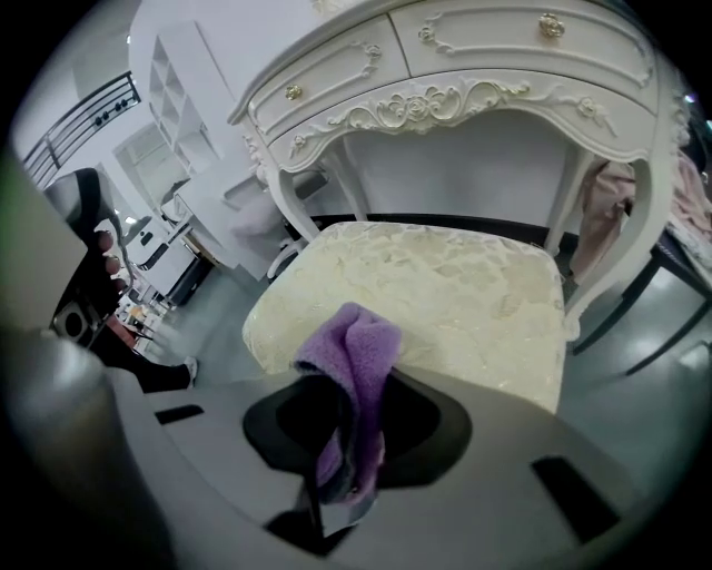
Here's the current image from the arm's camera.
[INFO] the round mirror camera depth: not visible
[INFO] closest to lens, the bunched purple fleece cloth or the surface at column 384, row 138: the bunched purple fleece cloth
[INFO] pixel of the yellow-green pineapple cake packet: no yellow-green pineapple cake packet in this image
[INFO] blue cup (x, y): no blue cup visible
